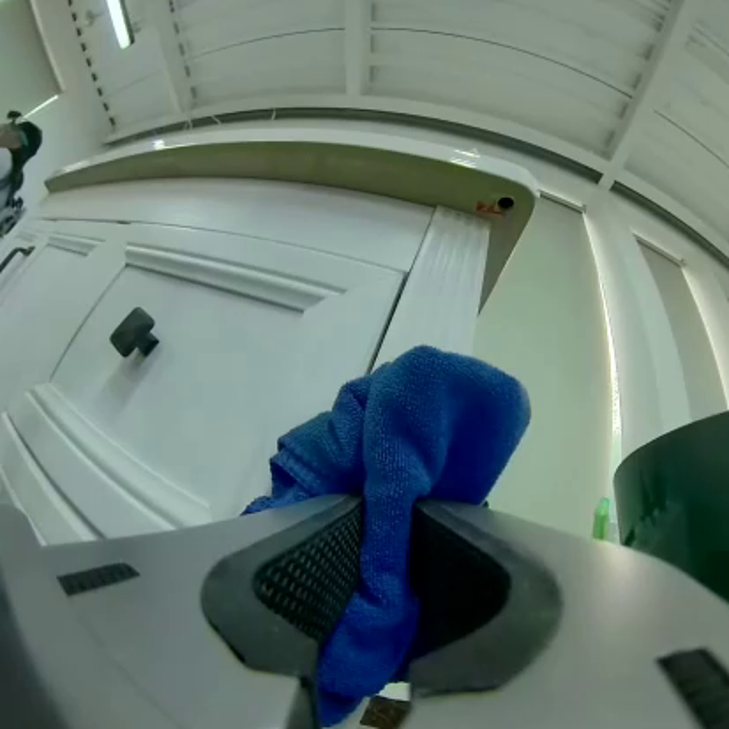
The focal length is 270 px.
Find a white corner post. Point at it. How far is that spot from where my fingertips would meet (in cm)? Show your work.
Where the fingertips would meet: at (370, 489), depth ≈ 10.7 cm
White corner post: at (435, 306), depth ≈ 16.4 cm
Forward = object depth - fingertip depth = 16.4 - 10.7 = 5.7 cm
Right of the fingertips ≈ 3.7 cm
Down from the fingertips ≈ -8.9 cm
Total distance = √(forward² + right² + down²) = √(5.7² + 3.7² + (-8.9)²) = 11.2 cm
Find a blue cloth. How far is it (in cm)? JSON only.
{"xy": [399, 466], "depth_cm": 9.8}
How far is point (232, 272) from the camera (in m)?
0.17
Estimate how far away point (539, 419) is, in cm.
80.5
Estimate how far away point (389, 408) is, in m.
0.10
